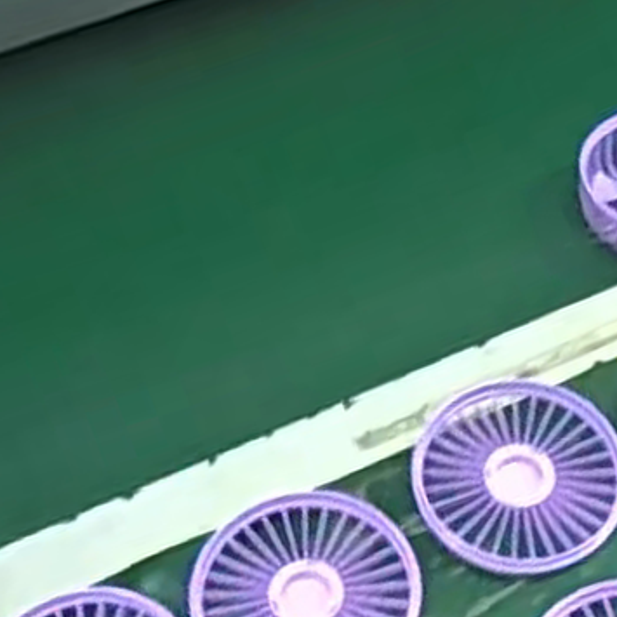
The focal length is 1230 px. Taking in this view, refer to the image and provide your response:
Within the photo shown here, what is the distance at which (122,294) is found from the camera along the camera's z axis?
3.158 ft

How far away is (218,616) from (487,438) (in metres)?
0.135

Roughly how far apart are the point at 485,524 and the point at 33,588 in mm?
186

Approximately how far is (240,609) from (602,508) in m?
0.152

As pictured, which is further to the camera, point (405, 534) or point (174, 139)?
point (174, 139)

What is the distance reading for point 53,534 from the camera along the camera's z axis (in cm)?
53.4

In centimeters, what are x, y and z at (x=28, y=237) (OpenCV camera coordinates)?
(-20.0, -4.9, 91.9)

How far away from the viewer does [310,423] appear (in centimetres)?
55.7

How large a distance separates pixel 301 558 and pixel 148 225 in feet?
1.727

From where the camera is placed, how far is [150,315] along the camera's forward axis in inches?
38.69

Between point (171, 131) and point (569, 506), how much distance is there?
0.565m

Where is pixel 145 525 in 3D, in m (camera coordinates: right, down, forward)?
(-0.069, 0.092, 0.523)

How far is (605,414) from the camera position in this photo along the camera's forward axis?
20.73 inches

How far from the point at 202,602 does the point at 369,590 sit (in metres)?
0.065

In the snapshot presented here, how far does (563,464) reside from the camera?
0.509 metres

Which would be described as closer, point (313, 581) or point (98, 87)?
point (313, 581)

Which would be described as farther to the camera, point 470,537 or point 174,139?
point 174,139

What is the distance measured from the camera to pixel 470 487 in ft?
1.647

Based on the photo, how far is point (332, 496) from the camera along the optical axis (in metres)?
0.506

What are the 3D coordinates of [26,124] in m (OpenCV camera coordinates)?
(-0.199, -0.129, 0.919)

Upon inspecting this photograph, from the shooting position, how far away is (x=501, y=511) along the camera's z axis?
49.7 centimetres
